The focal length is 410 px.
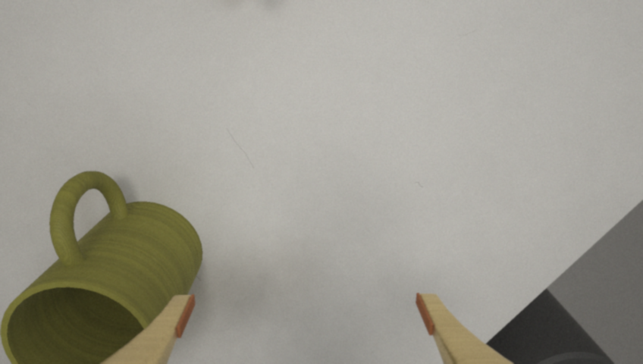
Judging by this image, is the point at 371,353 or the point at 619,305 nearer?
the point at 371,353

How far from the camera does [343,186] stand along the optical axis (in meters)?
0.274

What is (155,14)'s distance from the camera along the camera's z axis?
234 mm

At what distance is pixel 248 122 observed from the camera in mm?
257

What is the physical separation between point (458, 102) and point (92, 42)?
0.719 ft

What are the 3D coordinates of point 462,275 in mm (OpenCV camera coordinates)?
(102, 68, 300)

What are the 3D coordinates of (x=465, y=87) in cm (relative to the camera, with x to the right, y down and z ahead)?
(8.8, -5.8, 25.3)

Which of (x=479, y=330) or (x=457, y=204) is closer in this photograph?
(x=457, y=204)

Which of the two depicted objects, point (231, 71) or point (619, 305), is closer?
point (231, 71)

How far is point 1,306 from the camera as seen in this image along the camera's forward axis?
0.984 ft

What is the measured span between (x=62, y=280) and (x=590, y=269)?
1.418 meters

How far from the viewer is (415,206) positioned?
0.919 ft

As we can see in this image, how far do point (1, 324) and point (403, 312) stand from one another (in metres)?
0.243

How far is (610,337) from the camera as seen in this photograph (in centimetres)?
133.4

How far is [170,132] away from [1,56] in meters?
0.102

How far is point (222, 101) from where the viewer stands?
252 millimetres

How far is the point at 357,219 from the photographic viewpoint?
28.2 centimetres
